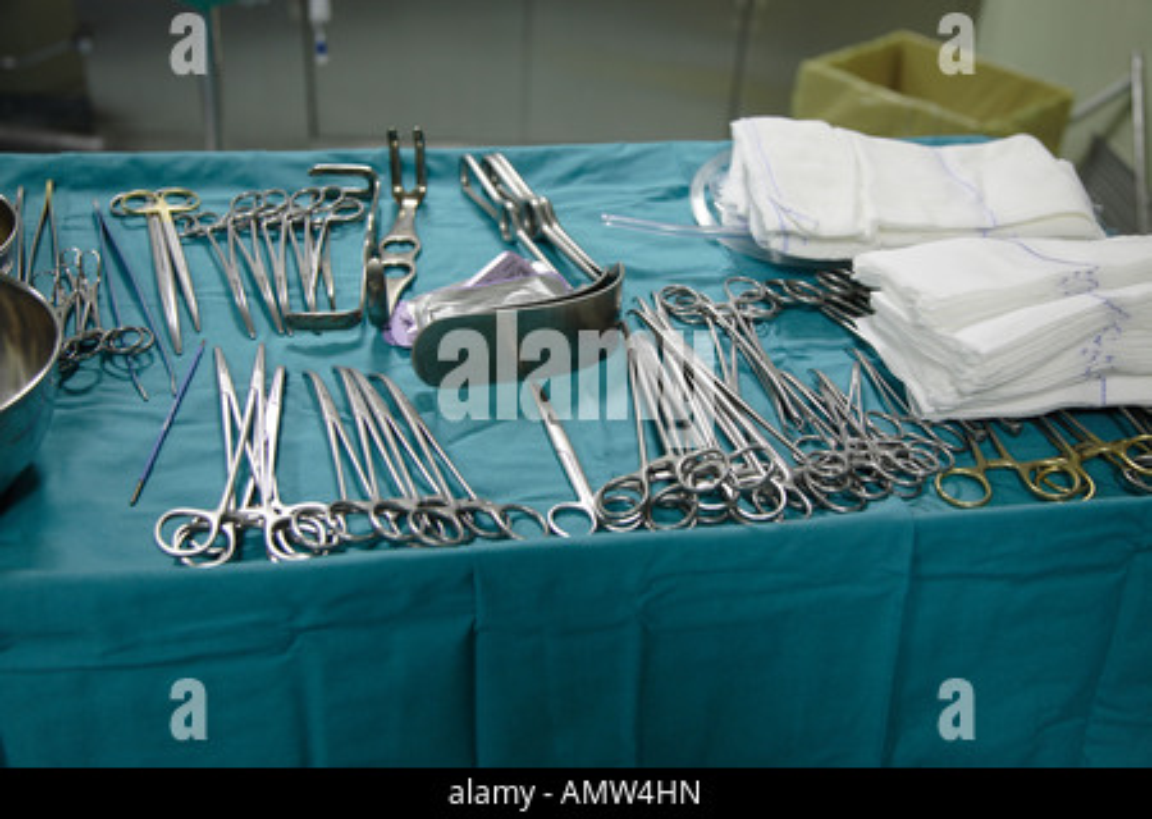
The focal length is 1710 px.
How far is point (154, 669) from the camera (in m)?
1.28
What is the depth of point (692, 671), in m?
1.37
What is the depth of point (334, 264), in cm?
163.0
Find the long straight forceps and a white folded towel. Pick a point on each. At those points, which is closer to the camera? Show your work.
Long straight forceps: pixel (226, 508), depth ≈ 131.0 cm
White folded towel: pixel (892, 190), depth ≈ 166.4 cm
Comparison: 131.0 < 166.4
Closer: long straight forceps
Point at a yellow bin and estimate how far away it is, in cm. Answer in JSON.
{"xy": [925, 93], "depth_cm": 238.2}
